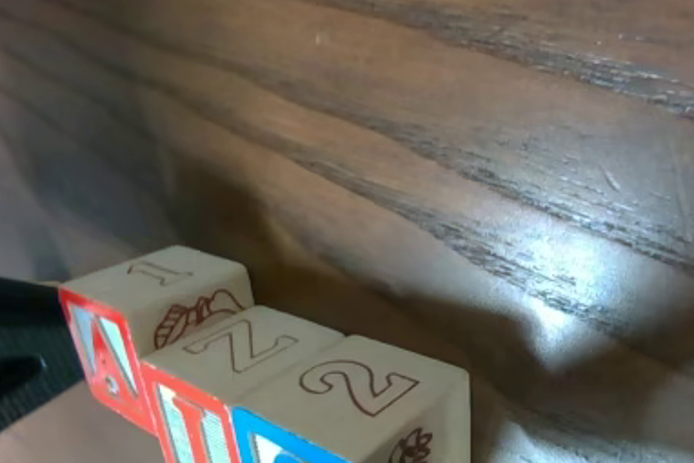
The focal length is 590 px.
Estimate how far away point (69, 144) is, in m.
0.16
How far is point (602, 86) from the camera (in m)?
0.07
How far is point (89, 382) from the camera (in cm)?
13.5
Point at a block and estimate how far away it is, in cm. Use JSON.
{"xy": [138, 304], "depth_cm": 11.3}
